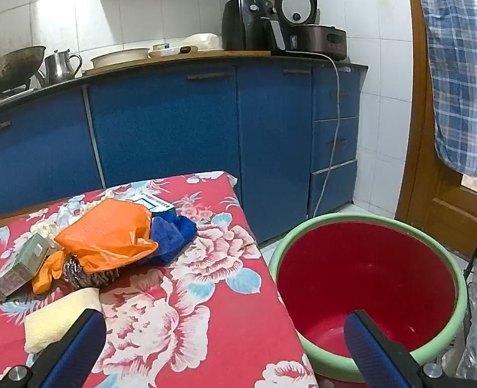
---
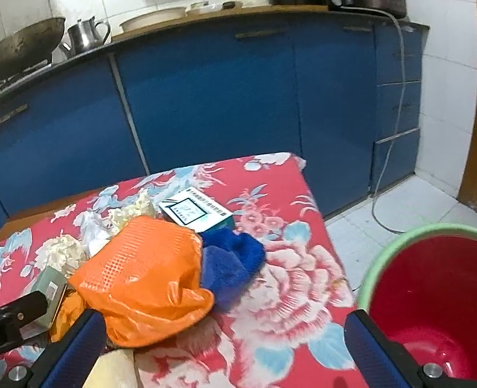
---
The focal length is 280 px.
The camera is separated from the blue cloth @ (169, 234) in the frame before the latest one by 0.306 m.
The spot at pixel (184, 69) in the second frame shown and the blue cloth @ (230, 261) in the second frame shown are 0.539 m apart.
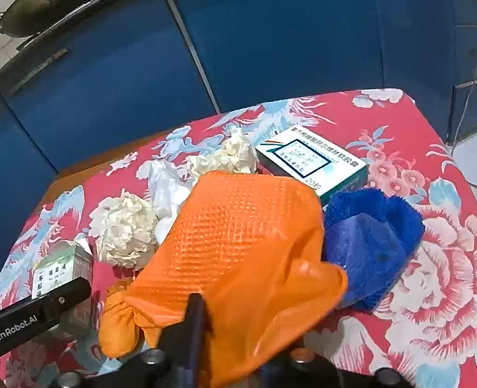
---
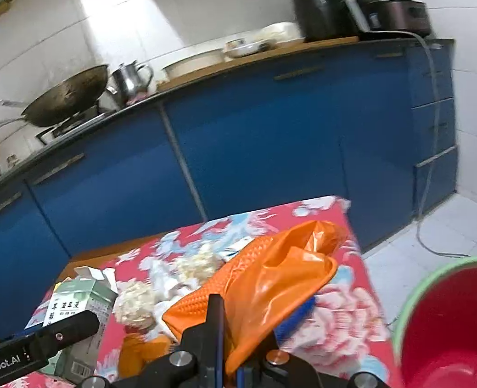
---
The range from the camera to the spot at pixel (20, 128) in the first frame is 0.538 m.
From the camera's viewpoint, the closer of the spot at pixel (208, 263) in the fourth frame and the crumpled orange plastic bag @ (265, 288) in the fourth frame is the crumpled orange plastic bag @ (265, 288) in the fourth frame.
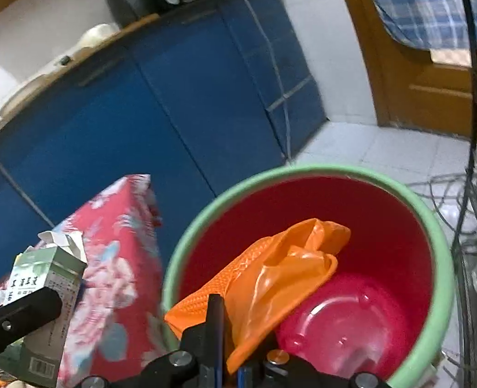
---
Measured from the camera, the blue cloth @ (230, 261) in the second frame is 0.219 m away.
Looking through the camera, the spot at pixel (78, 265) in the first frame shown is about 0.244 m away.
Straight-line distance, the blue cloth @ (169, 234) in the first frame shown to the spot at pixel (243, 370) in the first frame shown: 0.174 m.
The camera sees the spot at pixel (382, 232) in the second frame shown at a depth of 1.013 m.
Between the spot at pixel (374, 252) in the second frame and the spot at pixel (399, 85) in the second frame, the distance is 0.697 m.
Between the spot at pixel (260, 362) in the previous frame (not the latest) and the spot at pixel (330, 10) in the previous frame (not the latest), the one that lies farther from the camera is the spot at pixel (330, 10) in the previous frame (not the latest).
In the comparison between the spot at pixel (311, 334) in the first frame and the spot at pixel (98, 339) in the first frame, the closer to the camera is the spot at pixel (98, 339) in the first frame.
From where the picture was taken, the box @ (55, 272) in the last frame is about 0.136 m away.
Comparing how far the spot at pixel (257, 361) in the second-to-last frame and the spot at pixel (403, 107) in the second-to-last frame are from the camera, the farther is the spot at pixel (403, 107) in the second-to-last frame.
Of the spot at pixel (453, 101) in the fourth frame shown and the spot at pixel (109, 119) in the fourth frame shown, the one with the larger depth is the spot at pixel (453, 101) in the fourth frame shown.
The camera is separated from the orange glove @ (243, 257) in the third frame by 0.103 m.
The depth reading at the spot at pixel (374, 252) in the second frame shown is 0.934 m.
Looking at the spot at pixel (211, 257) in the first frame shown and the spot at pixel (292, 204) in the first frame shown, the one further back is the spot at pixel (292, 204) in the first frame shown.
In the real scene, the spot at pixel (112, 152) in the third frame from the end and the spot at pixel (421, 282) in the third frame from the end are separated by 0.435 m, point to point.
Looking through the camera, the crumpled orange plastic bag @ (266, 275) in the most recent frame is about 0.093 m away.
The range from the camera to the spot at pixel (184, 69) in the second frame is 0.613 m.
